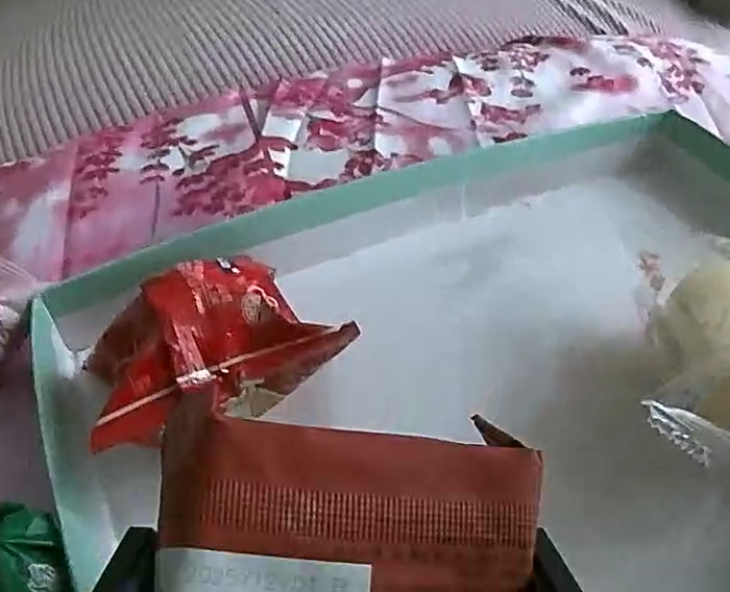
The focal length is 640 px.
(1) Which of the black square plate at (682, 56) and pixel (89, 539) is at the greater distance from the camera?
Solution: not in view
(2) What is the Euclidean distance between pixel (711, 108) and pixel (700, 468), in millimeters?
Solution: 264
